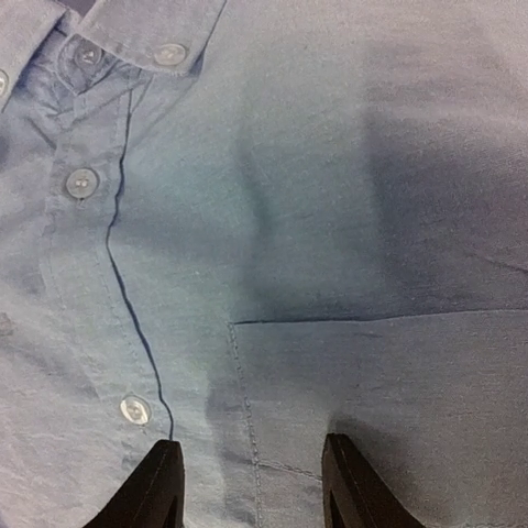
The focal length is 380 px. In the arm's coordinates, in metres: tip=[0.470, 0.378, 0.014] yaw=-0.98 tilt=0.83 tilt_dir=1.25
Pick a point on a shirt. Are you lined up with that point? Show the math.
Shirt: pixel (238, 230)
Spot straight below the gripper: (281, 442)
Offset right in the picture ≈ -0.009 m
Offset up in the picture ≈ 0.066 m
Picture right, in the arm's axes = (cos(yaw), sin(yaw)) = (cos(-0.98), sin(-0.98)) = (0.557, -0.830)
Picture up, in the arm's axes = (-sin(yaw), cos(yaw)) = (0.830, 0.557)
Move = offset right × picture right + offset up × picture up = -0.009 × (0.557, -0.830) + 0.066 × (0.830, 0.557) = (0.050, 0.044) m
Target = tip + move = (0.470, 0.378) + (0.050, 0.044) = (0.520, 0.422) m
Distance to move = √(0.050² + 0.044²) = 0.067 m
Lined up (within 0.02 m)? 0.067 ≥ 0.02, so no
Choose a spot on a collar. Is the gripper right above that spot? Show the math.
Collar: pixel (133, 33)
Spot straight below the gripper: (281, 442)
Offset right in the picture ≈ -0.039 m
Offset up in the picture ≈ 0.145 m
Picture right, in the arm's axes = (cos(yaw), sin(yaw)) = (cos(-0.98), sin(-0.98)) = (0.557, -0.830)
Picture up, in the arm's axes = (-sin(yaw), cos(yaw)) = (0.830, 0.557)
Move = offset right × picture right + offset up × picture up = -0.039 × (0.557, -0.830) + 0.145 × (0.830, 0.557) = (0.099, 0.113) m
Target = tip + move = (0.470, 0.378) + (0.099, 0.113) = (0.569, 0.491) m
Distance to move = √(0.099² + 0.113²) = 0.150 m
Lined up (within 0.02 m)? 0.150 ≥ 0.02, so no
